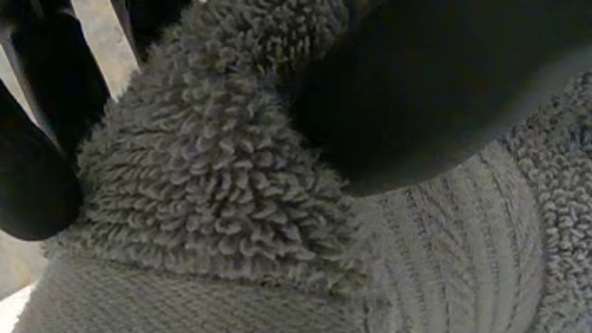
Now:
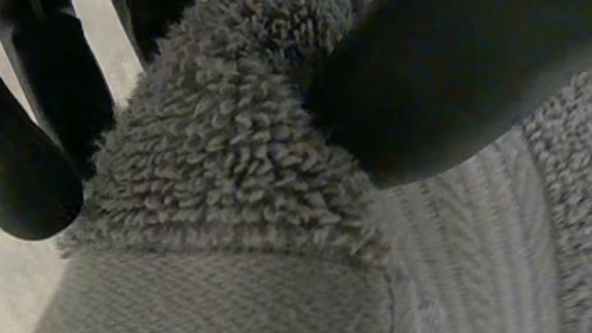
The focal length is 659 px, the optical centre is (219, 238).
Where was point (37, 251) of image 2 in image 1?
hidden
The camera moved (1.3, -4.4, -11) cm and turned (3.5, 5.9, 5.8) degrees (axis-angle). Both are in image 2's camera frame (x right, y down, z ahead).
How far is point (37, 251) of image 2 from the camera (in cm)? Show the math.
Match in image 1: hidden, so can't triangulate
Depth ≈ 72.7 cm
